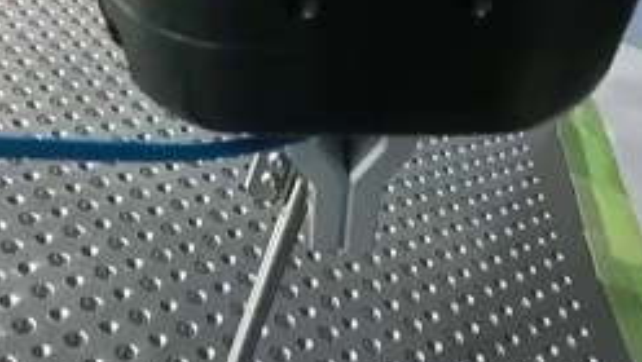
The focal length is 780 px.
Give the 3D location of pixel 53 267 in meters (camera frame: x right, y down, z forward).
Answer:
(-0.112, 0.036, 0.324)

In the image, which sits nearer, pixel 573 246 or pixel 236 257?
pixel 236 257

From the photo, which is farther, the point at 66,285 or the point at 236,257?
the point at 236,257

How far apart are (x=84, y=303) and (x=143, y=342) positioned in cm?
3.2

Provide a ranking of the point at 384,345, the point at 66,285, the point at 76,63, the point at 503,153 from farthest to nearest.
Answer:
the point at 503,153
the point at 76,63
the point at 384,345
the point at 66,285

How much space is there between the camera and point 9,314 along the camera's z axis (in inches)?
11.70

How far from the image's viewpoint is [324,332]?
34.6 cm

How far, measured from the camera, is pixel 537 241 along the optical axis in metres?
0.461

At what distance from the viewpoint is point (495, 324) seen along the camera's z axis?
388 millimetres

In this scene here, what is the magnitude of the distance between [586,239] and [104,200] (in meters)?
0.283

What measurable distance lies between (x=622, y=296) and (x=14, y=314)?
1.037ft

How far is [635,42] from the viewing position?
97.6 centimetres

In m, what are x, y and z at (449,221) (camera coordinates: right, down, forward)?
(0.072, 0.023, 0.447)

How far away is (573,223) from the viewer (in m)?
0.486

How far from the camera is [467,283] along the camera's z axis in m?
0.403

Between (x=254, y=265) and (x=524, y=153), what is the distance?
25.5 centimetres

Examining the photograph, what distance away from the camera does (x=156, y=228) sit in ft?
1.195

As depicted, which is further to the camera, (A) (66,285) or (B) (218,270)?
(B) (218,270)

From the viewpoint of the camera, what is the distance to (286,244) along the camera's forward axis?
237 millimetres

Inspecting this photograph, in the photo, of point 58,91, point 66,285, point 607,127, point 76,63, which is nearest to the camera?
point 66,285

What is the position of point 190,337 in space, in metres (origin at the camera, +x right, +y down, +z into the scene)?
(-0.053, 0.064, 0.316)

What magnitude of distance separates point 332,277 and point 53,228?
13.2 centimetres

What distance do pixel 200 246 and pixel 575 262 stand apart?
219 millimetres
